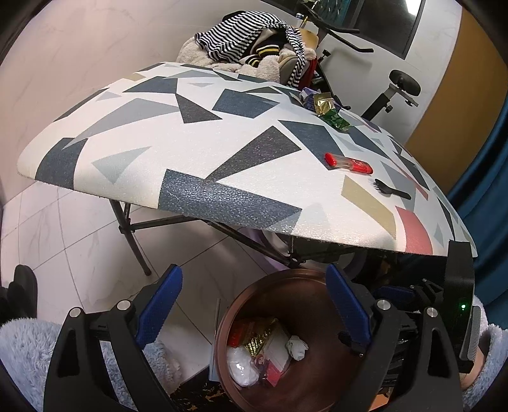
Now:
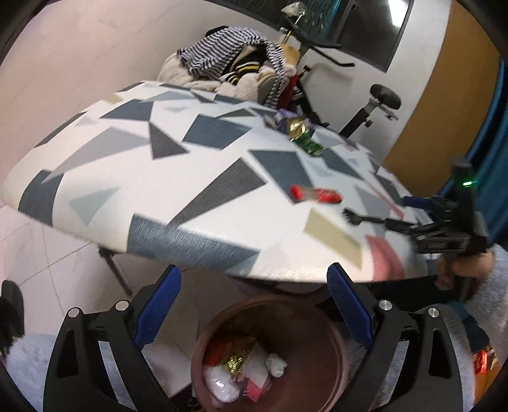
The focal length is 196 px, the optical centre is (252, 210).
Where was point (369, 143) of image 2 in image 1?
[389, 128]
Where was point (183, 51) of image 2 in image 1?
[201, 35]
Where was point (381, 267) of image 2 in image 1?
[412, 239]
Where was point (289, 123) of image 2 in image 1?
[315, 98]
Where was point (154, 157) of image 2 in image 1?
[184, 122]
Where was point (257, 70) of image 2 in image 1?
[278, 53]
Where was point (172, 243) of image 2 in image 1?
[210, 198]
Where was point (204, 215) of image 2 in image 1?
[242, 173]
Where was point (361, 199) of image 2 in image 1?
[388, 174]
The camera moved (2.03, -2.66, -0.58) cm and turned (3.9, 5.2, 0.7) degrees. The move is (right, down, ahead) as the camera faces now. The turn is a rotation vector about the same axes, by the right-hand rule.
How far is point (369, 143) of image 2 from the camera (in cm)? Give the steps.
In image 1: (389, 128)
Lens distortion: too large to triangulate
Estimated depth ≈ 114.6 cm
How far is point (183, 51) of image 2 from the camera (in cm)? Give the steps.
In image 1: (201, 35)
Lens distortion: too large to triangulate
Estimated depth ≈ 67.8 cm
